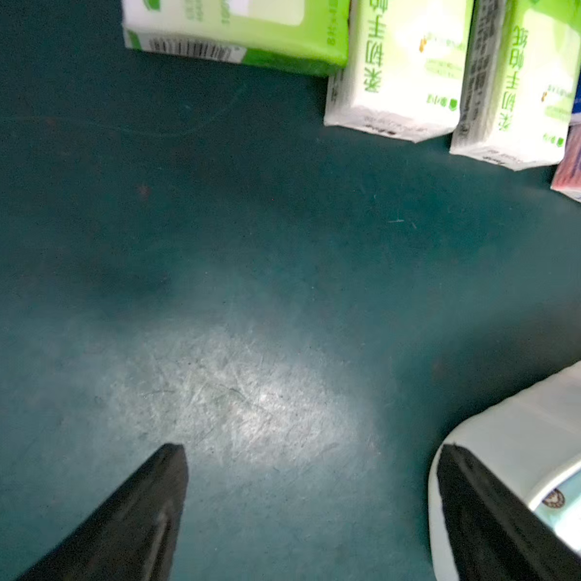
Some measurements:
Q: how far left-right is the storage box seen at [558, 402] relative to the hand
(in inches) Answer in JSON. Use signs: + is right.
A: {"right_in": 6.1}
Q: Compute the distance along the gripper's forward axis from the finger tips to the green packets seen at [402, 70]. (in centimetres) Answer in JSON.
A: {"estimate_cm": 7.8}
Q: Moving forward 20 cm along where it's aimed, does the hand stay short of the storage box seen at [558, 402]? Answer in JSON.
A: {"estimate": false}
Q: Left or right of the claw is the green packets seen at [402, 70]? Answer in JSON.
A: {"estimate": "right"}
